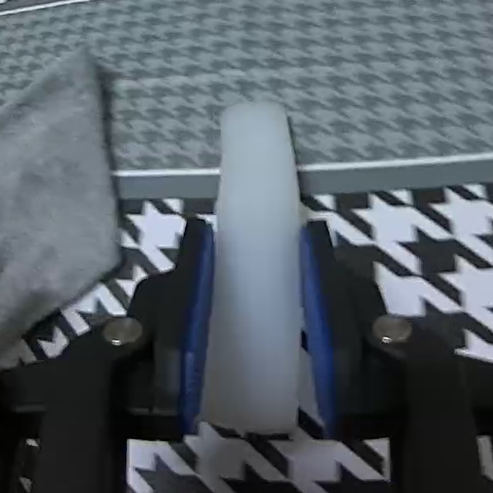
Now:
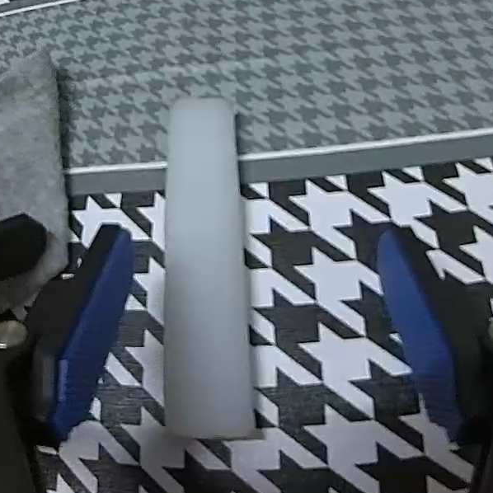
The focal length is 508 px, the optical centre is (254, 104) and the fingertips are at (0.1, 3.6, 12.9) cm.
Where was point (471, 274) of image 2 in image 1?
out of view
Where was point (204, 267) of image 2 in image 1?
[268, 279]
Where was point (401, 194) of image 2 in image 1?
[462, 211]
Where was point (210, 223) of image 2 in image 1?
[270, 232]
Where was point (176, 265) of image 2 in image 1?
[230, 272]
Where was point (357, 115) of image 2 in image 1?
[421, 130]
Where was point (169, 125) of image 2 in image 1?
[227, 130]
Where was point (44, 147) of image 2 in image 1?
[89, 148]
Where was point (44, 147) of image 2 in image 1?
[89, 147]
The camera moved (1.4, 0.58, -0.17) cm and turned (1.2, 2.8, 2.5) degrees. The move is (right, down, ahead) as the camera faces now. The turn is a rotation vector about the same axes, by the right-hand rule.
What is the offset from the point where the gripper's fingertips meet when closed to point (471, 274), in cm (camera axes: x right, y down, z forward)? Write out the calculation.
Same point in image 1: out of view, so can't triangulate
Depth ≈ 12.7 cm
Right of the camera ≈ 6.1 cm
Down from the camera ≈ 4.8 cm
Offset = (right, down, depth) − fingertips = (6.1, 4.8, 12.7) − (0.1, 3.6, 12.9) = (6.0, 1.2, -0.2) cm
Between the fingers? no
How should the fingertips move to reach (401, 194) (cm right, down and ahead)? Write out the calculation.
Same point in image 1: (462, 211)
Lens distortion: too large to triangulate
Depth ≈ 14.8 cm
Right of the camera = (x − centre x) × depth ÷ focal length = (401 − 254) × 14.8 ÷ 508 = 4.3 cm
Down from the camera = (y − centre y) × depth ÷ focal length = (194 − 104) × 14.8 ÷ 508 = 2.6 cm
Offset = (right, down, depth) − fingertips = (4.3, 2.6, 14.8) − (0.1, 3.6, 12.9) = (4.2, -1.0, 1.9) cm
Between the fingers? no
